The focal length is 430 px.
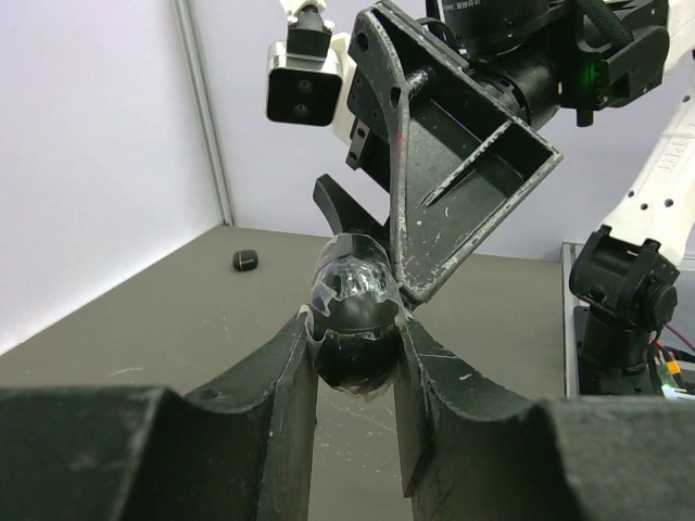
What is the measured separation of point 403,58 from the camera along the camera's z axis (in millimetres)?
176

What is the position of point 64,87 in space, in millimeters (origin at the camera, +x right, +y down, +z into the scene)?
(-443, -267, 643)

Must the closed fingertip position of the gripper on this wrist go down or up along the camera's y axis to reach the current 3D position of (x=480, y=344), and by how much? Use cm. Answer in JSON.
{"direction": "down", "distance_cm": 8.6}

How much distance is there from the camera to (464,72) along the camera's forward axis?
16.6 centimetres

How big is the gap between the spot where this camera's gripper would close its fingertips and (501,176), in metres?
0.079

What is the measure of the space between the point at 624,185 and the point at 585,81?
514 millimetres

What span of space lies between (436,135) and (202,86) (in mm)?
843

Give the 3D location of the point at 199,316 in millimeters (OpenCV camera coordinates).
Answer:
(-229, 82, 630)

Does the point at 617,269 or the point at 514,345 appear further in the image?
the point at 514,345

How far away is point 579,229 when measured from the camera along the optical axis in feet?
2.401

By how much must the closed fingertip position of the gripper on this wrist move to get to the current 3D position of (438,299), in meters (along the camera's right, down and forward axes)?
(0.126, 0.037, 0.483)

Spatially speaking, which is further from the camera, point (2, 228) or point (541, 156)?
point (2, 228)

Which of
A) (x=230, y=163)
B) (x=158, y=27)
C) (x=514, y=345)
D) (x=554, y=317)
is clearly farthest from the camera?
(x=230, y=163)

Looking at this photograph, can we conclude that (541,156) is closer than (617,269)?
Yes

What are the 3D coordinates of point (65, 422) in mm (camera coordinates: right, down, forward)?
(-23, 13, 33)

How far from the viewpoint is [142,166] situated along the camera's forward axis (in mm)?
790

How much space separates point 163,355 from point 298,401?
531mm

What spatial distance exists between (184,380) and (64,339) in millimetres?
234

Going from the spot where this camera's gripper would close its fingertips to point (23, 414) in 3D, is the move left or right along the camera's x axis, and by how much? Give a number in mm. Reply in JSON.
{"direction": "left", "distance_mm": 27}

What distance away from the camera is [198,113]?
900mm

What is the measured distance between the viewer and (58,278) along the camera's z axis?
2.192ft

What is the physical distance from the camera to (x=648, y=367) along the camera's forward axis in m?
0.459

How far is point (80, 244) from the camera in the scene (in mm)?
698

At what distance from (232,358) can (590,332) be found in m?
0.423

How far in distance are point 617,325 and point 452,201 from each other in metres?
0.374

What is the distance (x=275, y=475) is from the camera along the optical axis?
2.57 inches

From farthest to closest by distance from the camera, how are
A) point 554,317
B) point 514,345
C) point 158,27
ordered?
point 158,27, point 554,317, point 514,345
